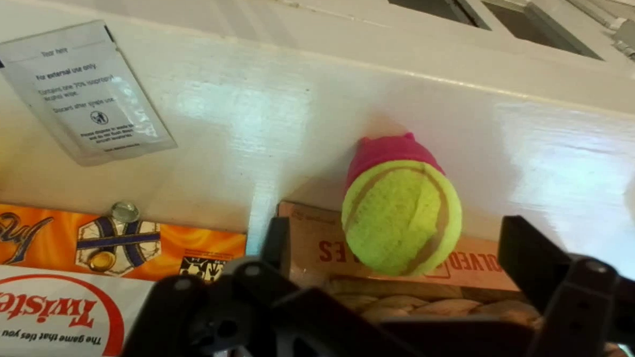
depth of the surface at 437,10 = 441 millimeters
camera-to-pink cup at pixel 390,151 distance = 211 millimeters
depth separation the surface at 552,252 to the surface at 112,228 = 145 millimeters
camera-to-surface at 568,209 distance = 288 millimeters
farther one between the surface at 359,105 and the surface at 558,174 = The surface at 558,174
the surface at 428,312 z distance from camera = 225 millimeters
